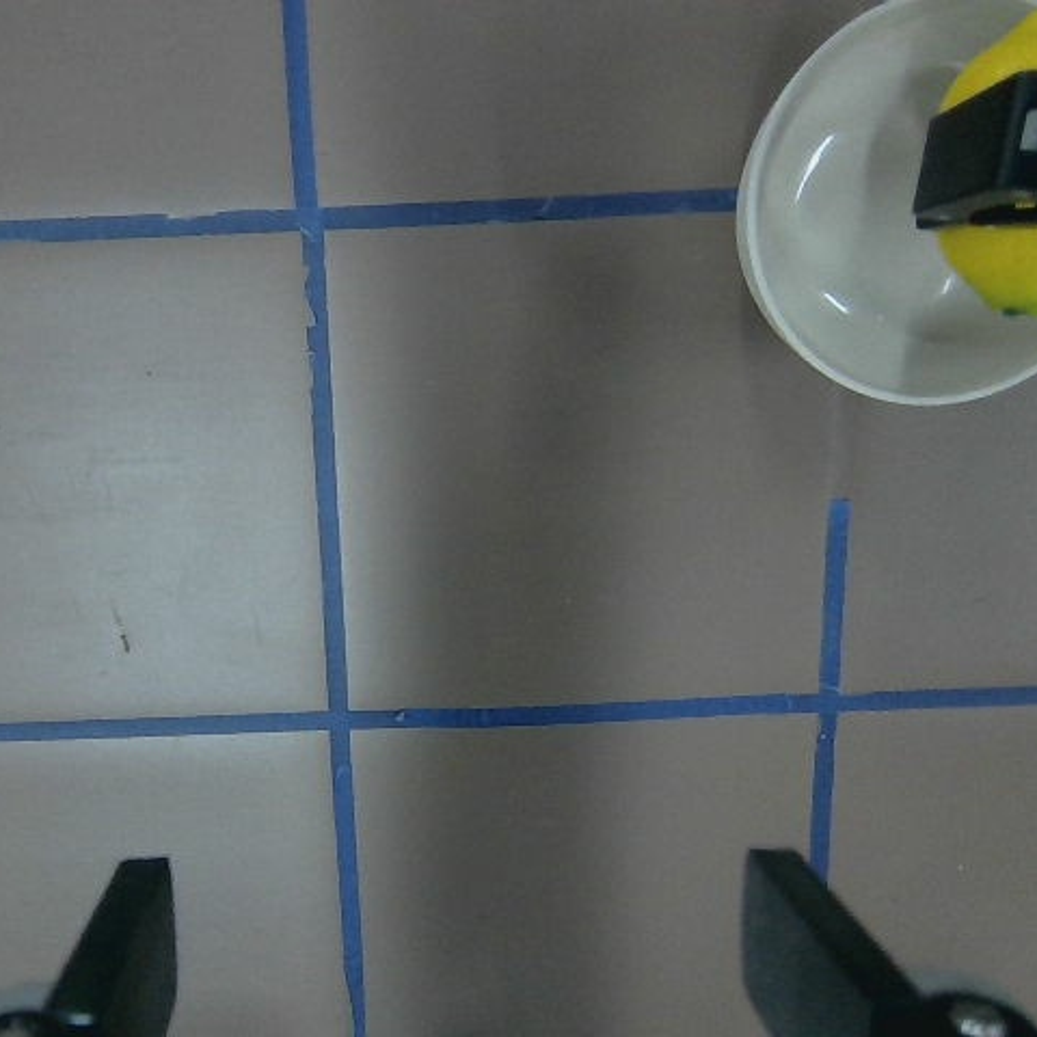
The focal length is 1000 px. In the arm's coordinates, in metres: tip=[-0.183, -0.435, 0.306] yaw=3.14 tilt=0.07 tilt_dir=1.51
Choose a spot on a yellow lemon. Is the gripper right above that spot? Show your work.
Yellow lemon: at (1009, 264)
Going straight down, the gripper lands at: (408, 522)
Gap right in the picture ≈ 0.197 m
Gap up in the picture ≈ 0.105 m
Picture right, in the arm's axes = (cos(yaw), sin(yaw)) = (cos(3.14), sin(3.14)) = (-1.000, 0.002)
Picture up, in the arm's axes = (-sin(yaw), cos(yaw)) = (-0.002, -1.000)
Move = gap right × picture right + gap up × picture up = 0.197 × (-1.000, 0.002) + 0.105 × (-0.002, -1.000) = (-0.197, -0.105) m
Goal = tip + move = (-0.183, -0.435) + (-0.197, -0.105) = (-0.380, -0.540) m
Length of the move = √((-0.197)² + (-0.105)²) = 0.223 m
Lined up (within 0.02 m)? 0.223 ≥ 0.02, so no
